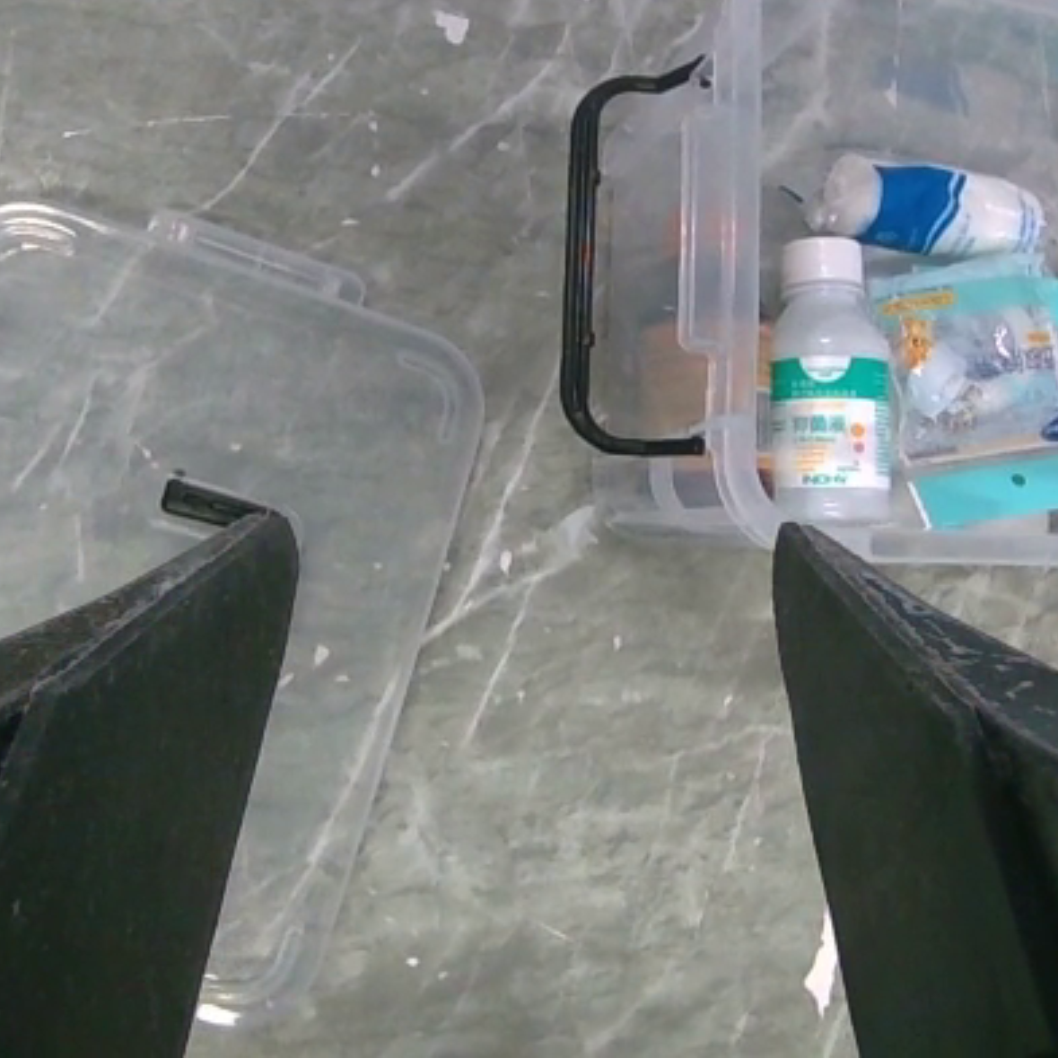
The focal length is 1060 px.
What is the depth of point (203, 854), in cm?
11.9
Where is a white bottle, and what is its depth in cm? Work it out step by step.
Location: (830, 405)
Opposite edges: (773, 379), (889, 379)
Size in the image = 889 - 773 = 116 px
Physical size ~ 3.9 cm
Depth = focal length * physical size / size in the image = 1060 * 3.9 / 116 = 35.6 cm
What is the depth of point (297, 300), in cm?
34.7
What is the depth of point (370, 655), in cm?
34.1
